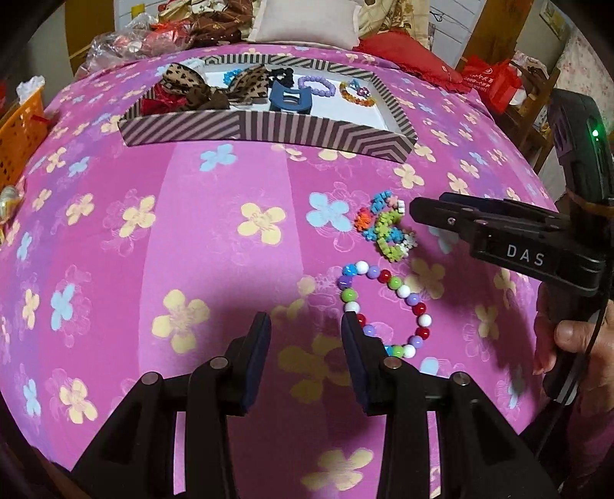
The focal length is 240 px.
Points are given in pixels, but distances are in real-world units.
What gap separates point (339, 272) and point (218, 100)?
0.799 ft

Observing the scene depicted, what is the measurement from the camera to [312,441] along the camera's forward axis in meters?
0.110

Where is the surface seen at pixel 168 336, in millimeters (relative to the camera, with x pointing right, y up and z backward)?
(-88, -50, -124)

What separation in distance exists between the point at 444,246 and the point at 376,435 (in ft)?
0.552

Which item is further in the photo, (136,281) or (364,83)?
(364,83)

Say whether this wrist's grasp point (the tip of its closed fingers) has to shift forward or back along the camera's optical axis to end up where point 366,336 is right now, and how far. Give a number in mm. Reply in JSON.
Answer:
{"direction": "back", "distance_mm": 36}

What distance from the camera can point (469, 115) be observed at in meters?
0.436

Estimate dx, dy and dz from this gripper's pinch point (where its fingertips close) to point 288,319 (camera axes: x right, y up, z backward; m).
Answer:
(-0.011, -0.004, -0.013)

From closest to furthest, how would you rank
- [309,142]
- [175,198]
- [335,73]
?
[175,198] < [309,142] < [335,73]

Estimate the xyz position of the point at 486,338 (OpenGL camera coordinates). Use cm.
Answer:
(15.9, -7.2, -15.6)

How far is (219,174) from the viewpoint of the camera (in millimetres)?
189

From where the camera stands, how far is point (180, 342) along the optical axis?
0.125 metres

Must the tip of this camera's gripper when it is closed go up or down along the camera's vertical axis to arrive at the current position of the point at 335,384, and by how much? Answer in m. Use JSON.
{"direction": "down", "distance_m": 0.042}

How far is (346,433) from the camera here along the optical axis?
0.114m

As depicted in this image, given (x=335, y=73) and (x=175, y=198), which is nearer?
(x=175, y=198)

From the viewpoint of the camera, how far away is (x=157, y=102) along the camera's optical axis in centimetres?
18.8

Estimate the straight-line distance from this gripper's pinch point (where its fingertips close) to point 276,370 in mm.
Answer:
37

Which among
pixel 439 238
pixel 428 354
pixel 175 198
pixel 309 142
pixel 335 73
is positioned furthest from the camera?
pixel 335 73

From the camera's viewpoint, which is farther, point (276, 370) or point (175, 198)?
point (175, 198)

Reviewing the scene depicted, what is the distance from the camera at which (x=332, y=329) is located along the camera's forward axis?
0.145m

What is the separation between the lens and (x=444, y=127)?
13.07 inches

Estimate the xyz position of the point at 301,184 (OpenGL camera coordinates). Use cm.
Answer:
(-0.5, 6.3, -19.6)

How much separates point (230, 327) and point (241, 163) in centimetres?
14.5

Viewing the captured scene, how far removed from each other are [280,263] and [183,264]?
2.70 inches

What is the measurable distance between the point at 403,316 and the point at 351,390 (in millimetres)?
64

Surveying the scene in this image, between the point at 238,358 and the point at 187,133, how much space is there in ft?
0.732

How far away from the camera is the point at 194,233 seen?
0.160 meters
